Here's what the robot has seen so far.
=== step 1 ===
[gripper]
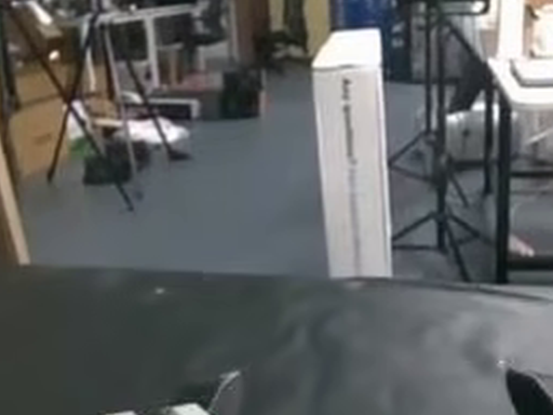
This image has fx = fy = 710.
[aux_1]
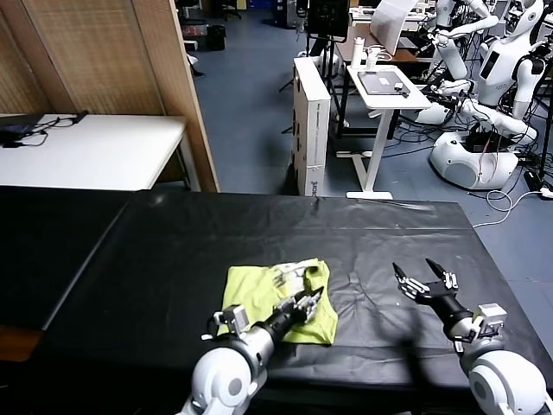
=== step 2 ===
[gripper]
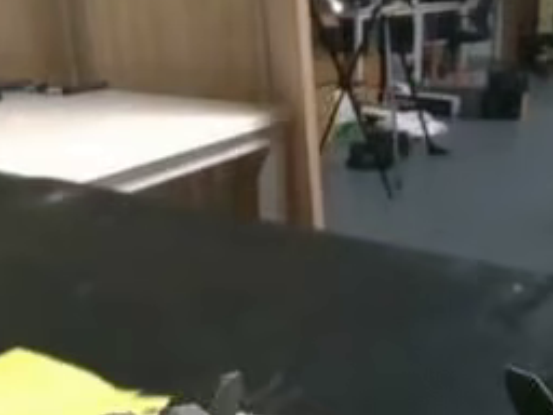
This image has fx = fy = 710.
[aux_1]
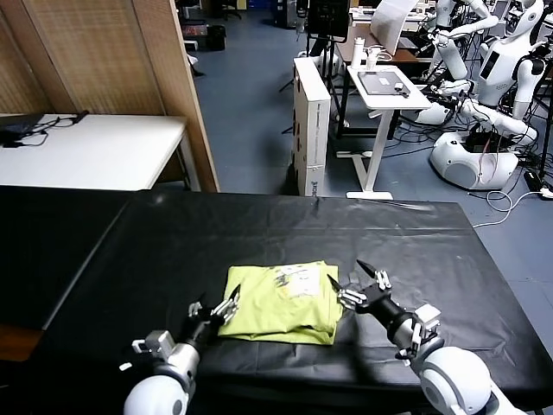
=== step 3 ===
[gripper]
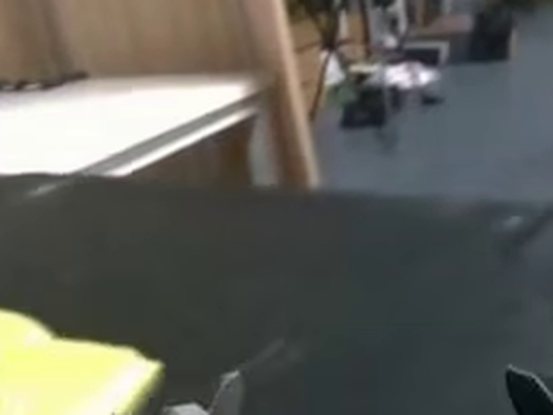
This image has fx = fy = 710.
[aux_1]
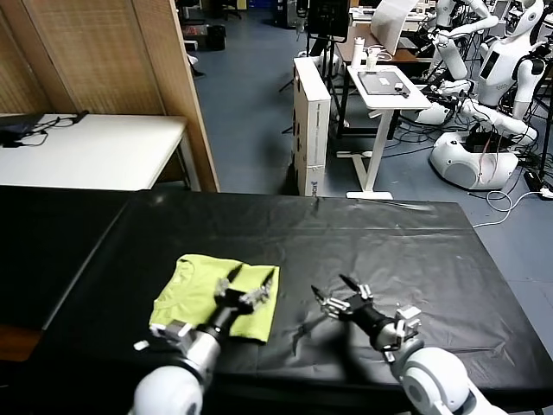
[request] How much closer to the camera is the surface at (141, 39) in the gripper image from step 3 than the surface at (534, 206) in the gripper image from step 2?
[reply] 1.33 m
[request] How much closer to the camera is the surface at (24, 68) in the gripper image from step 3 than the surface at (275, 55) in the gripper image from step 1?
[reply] 4.53 m
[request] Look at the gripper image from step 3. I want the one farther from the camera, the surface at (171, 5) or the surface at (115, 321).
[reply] The surface at (171, 5)
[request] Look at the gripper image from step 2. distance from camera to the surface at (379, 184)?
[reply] 3.57 m
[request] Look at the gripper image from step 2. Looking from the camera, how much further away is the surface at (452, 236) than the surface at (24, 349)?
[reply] 2.36 m
